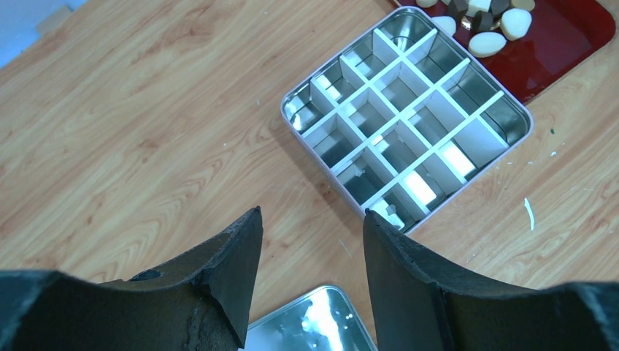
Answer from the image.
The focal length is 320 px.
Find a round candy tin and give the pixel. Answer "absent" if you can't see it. absent
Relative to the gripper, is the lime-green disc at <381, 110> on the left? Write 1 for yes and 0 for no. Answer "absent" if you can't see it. absent
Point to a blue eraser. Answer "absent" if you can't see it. absent
